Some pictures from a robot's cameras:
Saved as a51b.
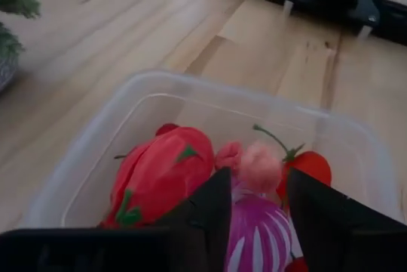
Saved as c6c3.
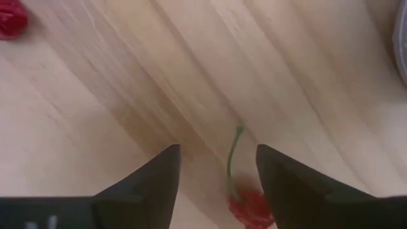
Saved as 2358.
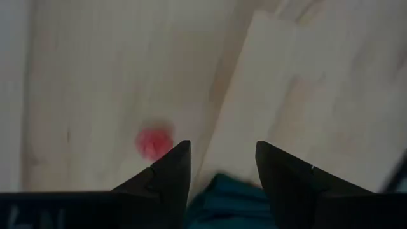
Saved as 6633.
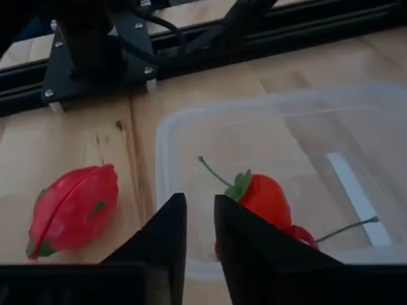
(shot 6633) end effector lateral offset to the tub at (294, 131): 9.1 centimetres to the right
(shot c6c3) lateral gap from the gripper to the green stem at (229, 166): 0.5 centimetres to the right
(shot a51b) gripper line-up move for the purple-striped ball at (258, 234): 0.0 centimetres to the left, then 2.6 centimetres down
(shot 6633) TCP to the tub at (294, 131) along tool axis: 13.5 centimetres
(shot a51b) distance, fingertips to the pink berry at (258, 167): 3.3 centimetres
